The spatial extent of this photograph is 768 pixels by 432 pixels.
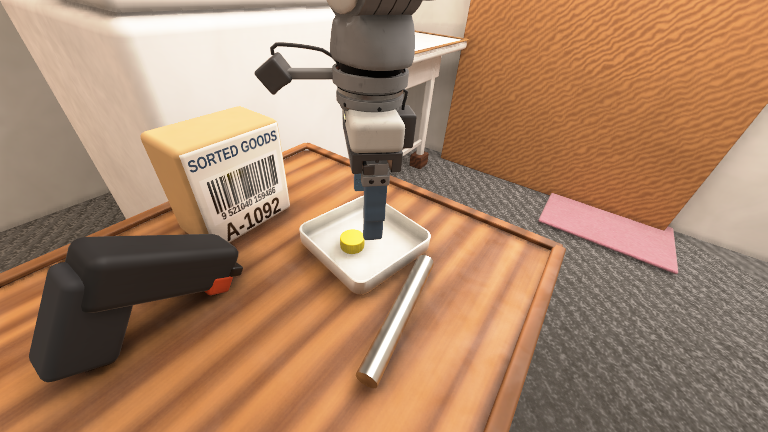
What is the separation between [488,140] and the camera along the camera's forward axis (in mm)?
2207

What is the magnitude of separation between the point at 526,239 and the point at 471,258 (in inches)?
3.82

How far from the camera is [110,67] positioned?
681 mm

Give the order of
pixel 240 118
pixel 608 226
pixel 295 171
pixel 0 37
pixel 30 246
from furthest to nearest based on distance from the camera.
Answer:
1. pixel 608 226
2. pixel 30 246
3. pixel 0 37
4. pixel 295 171
5. pixel 240 118

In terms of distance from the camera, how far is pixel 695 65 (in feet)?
4.803

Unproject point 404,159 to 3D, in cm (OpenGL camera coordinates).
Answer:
(16.3, 44.8, -245.2)

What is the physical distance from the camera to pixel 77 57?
2.524 ft

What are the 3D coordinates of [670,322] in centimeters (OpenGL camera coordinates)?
(127.4, -47.4, -137.4)

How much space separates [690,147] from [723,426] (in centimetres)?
129.0

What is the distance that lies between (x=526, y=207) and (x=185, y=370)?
207.7 cm

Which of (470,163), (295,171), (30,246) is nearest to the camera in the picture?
(295,171)

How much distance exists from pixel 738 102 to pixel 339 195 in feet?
6.646

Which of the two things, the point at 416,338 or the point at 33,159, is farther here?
the point at 33,159

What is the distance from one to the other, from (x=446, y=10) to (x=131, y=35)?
1971 mm

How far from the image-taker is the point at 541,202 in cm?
207.9

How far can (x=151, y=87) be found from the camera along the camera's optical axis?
0.685 metres

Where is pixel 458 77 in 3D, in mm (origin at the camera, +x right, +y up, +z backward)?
(510, 948, -2116)

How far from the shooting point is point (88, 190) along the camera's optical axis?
179.5cm

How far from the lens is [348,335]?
0.313 metres

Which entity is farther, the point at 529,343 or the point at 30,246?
the point at 30,246

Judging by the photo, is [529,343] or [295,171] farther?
[295,171]

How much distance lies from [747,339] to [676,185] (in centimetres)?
80.6

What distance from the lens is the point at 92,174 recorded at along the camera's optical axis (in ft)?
5.845
